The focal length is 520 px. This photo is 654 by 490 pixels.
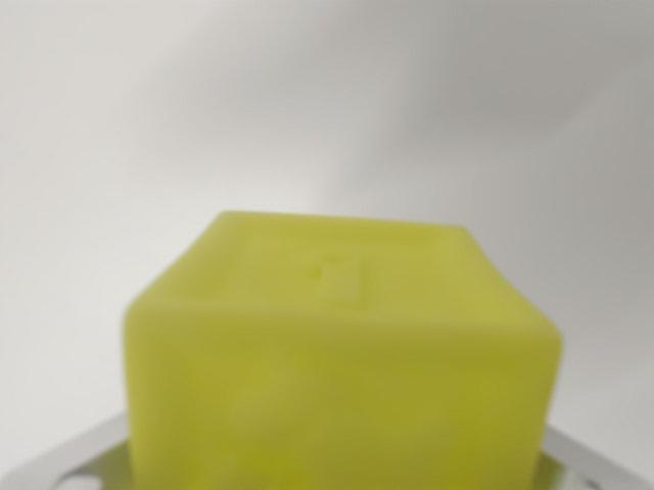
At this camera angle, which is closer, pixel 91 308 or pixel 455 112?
pixel 455 112

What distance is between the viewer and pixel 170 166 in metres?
0.229

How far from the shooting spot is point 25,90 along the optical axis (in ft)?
0.721

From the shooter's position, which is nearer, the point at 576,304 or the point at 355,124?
the point at 355,124

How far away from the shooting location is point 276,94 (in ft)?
0.719

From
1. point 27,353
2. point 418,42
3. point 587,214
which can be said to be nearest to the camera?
point 418,42

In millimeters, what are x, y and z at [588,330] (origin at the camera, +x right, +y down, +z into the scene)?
(121, 40, 249)

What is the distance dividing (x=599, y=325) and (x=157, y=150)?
219 mm

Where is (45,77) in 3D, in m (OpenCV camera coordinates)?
(-0.121, -0.071, 0.218)

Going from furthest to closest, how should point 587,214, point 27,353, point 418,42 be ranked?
point 27,353
point 587,214
point 418,42

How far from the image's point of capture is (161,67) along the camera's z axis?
21.6cm

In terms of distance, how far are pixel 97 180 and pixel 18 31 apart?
2.60 inches

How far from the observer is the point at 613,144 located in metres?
0.223

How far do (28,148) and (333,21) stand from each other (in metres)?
0.143

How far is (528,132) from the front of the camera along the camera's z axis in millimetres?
223

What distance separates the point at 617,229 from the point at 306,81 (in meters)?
0.153

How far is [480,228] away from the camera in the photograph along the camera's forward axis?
236 mm

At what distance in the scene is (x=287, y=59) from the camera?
0.215 m

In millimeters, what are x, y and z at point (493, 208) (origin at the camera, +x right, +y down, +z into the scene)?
(71, -17, 233)

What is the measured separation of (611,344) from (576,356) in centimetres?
1.7

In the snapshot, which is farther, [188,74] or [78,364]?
[78,364]

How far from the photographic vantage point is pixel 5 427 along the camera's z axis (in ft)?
0.885

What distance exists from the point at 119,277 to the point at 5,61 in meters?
0.102
